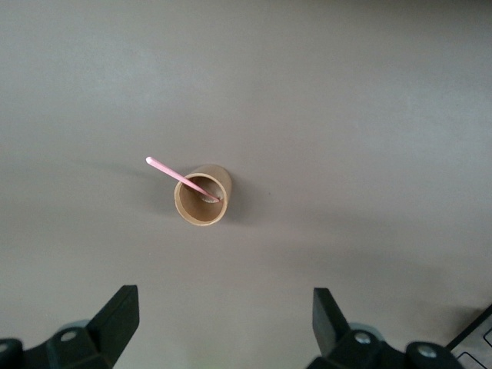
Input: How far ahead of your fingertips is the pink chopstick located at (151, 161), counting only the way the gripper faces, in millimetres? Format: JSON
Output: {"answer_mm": 206}
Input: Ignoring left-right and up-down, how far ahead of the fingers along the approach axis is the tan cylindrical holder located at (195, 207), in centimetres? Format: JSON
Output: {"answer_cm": 34.2}
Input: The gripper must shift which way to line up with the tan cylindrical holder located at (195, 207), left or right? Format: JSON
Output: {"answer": "left"}
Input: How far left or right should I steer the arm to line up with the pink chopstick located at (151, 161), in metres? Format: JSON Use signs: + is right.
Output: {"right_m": -0.104}
